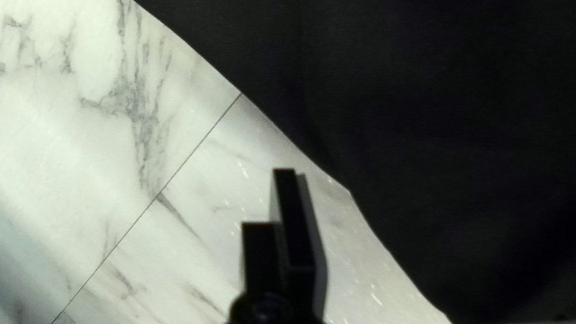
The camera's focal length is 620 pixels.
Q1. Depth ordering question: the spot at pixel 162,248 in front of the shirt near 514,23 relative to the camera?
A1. Nope

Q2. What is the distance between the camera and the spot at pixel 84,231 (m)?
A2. 0.335

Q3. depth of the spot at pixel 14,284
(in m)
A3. 0.420

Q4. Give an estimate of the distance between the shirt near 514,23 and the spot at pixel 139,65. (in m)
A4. 0.145

